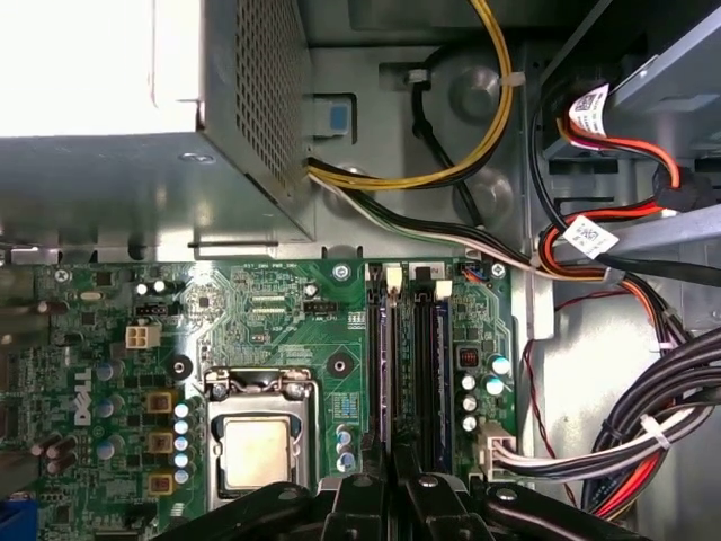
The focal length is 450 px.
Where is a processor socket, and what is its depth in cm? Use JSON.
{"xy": [264, 431], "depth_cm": 20.0}
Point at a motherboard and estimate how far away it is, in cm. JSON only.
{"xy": [169, 389], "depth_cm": 20.5}
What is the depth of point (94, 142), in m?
0.073
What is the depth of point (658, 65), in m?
0.131
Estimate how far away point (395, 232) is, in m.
0.205
